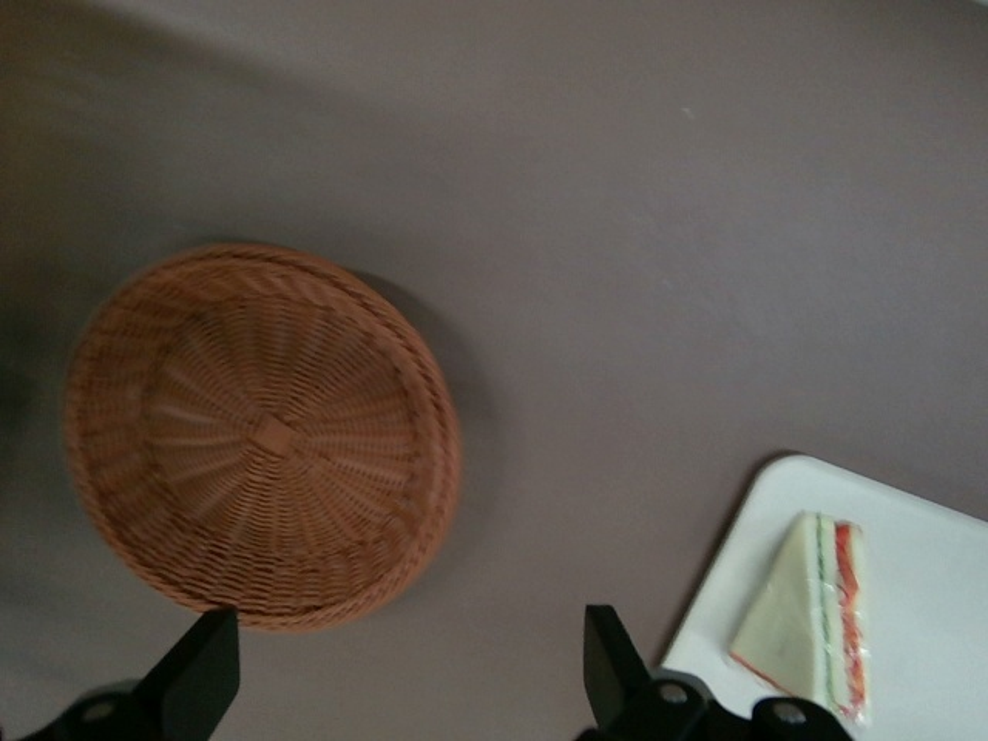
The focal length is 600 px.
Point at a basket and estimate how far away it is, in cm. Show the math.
Pixel: (263, 433)
Endpoints: (117, 293), (408, 584)
Apparent size = √((408 - 117)² + (584 - 293)²) = 412 px
Real size ≈ 29.1 cm
Depth = focal length × real size / apparent size = 600 × 29.1 / 412 = 42.4 cm
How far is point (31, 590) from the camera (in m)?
0.527
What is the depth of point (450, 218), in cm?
44.5
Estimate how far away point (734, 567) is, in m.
0.491
